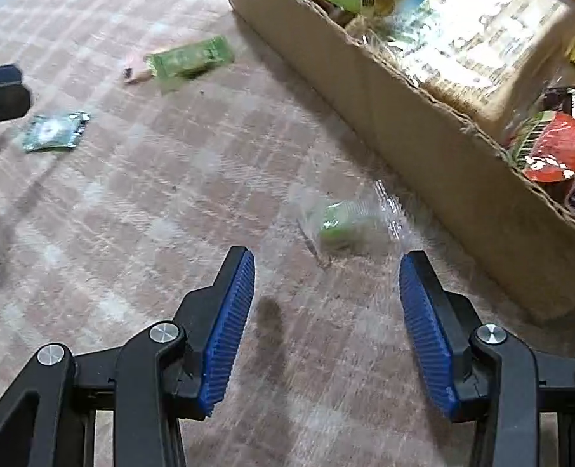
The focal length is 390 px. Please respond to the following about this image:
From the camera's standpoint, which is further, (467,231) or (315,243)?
(315,243)

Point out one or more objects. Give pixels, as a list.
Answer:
- clear green candy (343, 224)

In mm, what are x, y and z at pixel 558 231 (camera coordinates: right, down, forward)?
(65, 2, 79)

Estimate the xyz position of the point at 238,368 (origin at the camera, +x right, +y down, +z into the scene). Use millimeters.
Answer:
(-18, 50, 137)

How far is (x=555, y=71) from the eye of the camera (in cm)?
15.2

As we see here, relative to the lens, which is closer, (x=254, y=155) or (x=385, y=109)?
(x=385, y=109)

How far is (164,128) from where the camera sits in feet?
0.618

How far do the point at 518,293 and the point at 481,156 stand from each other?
2.43 inches

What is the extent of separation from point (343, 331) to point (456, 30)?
127mm

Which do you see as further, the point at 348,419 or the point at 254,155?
the point at 254,155

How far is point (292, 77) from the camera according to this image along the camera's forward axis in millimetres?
188

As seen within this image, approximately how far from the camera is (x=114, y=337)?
147mm

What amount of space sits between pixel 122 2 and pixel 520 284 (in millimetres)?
319

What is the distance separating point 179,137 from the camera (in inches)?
7.25

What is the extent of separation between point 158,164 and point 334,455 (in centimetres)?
14.6

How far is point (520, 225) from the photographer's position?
93 millimetres

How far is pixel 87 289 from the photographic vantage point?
0.158 m

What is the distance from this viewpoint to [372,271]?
14.4cm
